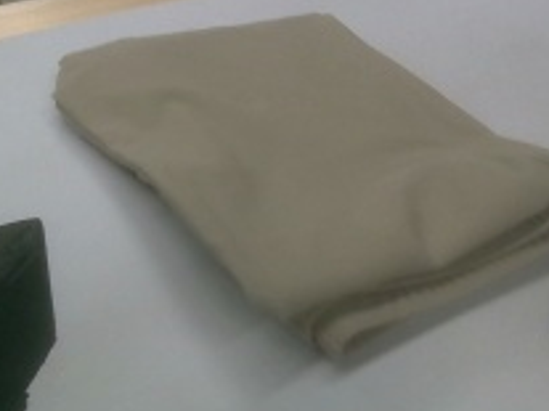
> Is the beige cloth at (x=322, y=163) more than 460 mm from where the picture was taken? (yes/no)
no
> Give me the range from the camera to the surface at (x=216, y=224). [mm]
Its depth is about 216 mm.
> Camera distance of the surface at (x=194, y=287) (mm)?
It's about 225 mm away.
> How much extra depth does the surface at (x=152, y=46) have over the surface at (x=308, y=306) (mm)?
130 mm.
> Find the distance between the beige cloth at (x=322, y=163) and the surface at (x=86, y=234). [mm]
That's roughly 109 mm.
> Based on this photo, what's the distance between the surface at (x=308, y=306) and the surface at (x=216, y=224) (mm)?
That's roughly 48 mm.
